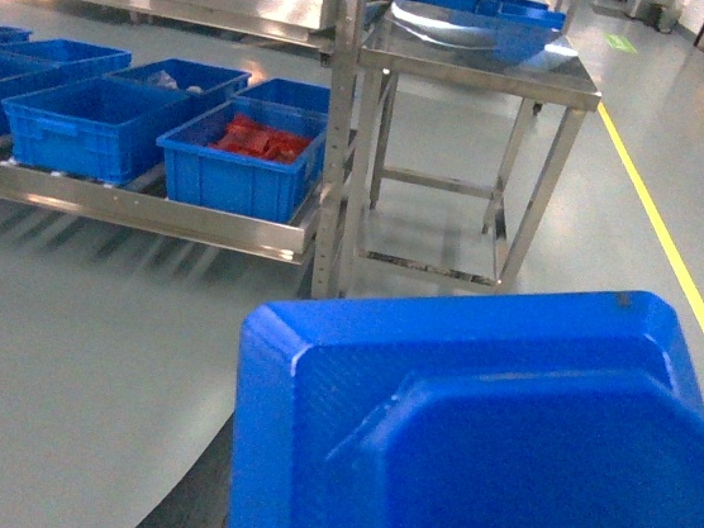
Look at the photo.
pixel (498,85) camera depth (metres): 1.120
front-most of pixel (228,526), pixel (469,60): pixel (228,526)
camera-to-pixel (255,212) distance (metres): 1.307
